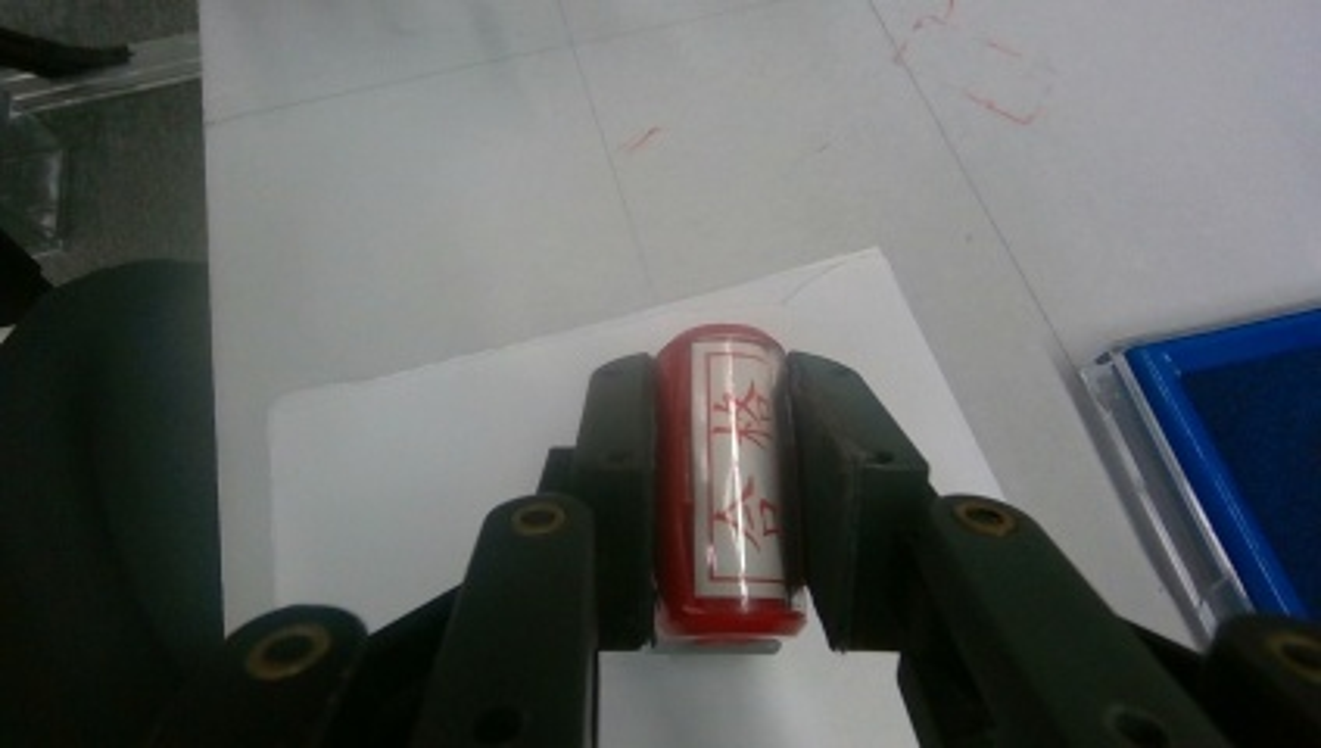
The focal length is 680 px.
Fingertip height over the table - 43mm
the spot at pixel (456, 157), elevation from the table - 0mm
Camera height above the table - 150mm
